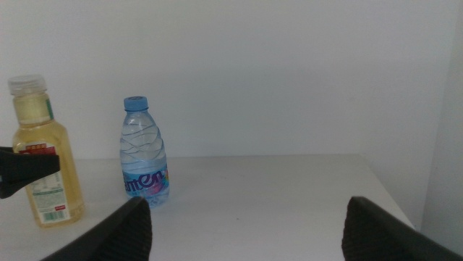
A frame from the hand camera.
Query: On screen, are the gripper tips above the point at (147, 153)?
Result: No.
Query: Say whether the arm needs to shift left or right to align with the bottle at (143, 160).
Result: The bottle at (143, 160) lies to the gripper's left.
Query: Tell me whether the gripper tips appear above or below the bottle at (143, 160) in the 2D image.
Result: The gripper tips appear below the bottle at (143, 160) in the 2D image.
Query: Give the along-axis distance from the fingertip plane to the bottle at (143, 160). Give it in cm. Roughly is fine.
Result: For the fingertips to be even with the bottle at (143, 160), the arm must advance 32 cm.
